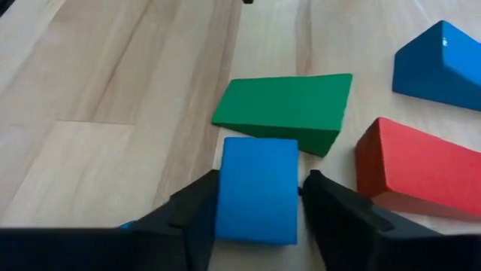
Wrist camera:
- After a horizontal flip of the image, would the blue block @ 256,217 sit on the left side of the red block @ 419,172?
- No.
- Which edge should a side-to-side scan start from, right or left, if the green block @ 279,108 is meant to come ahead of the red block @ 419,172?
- Left.
